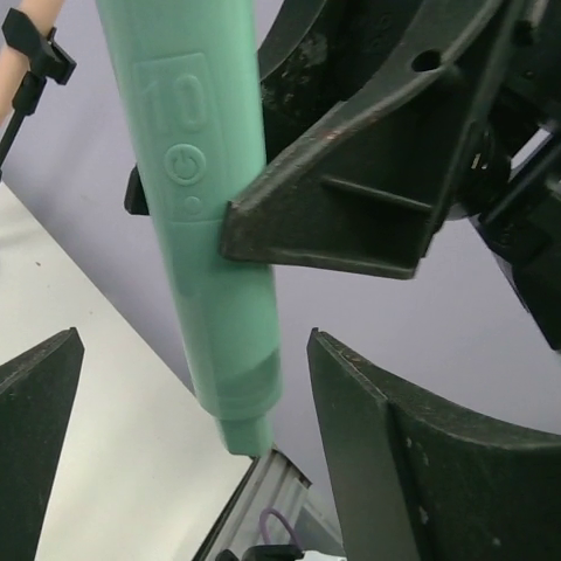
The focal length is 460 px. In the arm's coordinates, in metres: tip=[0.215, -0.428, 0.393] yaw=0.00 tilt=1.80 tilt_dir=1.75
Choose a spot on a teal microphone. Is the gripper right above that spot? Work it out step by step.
Teal microphone: pixel (182, 55)
Where the gripper would land: (193, 343)
Offset right in the image: about -0.051 m
Offset up in the image: about -0.010 m (measured parallel to the ground, though from here the point appears above the landing spot)
Image right, in the arm's axes = (cos(yaw), sin(yaw)) = (cos(0.00), sin(0.00)) = (1.000, 0.000)
Image up, in the arm's axes = (-sin(yaw), cos(yaw)) = (0.000, 1.000)
Move = offset right * image right + offset up * image up = -0.051 * (1.000, 0.000) + (-0.010) * (0.000, 1.000) = (-0.051, -0.010) m
Goal = tip + move = (0.215, -0.428) + (-0.051, -0.010) = (0.164, -0.438) m
Length of the move = sqrt((-0.051)^2 + (-0.010)^2) = 0.052 m
Lined up (within 0.02 m)? 0.052 >= 0.02, so no
